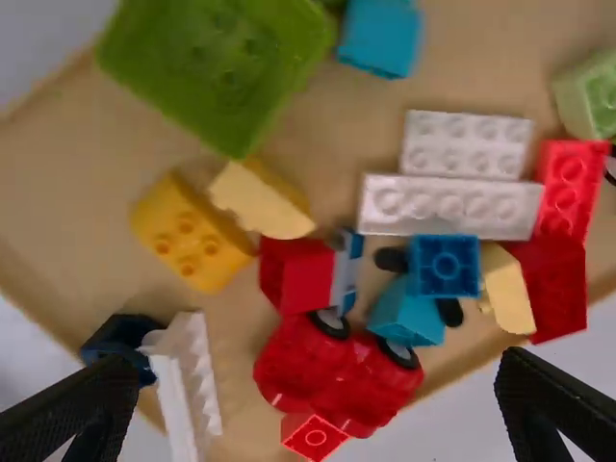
If I nudge the yellow block at x=176, y=223 horizontally to increase its separation from the gripper, does it move left or right?
A) right
B) left
B
Looking at this photo directly, which side of the picture is the yellow block at x=176, y=223 on, left or right?
A) right
B) left
B
In pixel coordinates where y counts downward from the top row, which of the red block at x=572, y=166 or the blue block at x=383, y=29 has the larger y value?
A) the red block
B) the blue block
A
If someone who confuses left with right were asked to point at the object on the right here, which would they point at, the blue block at x=383, y=29 or the red block at x=572, y=166?
A) the blue block
B) the red block
A
After turning the image 90 degrees clockwise, is the red block at x=572, y=166 above or below the blue block at x=383, y=29?
A) below
B) above
A
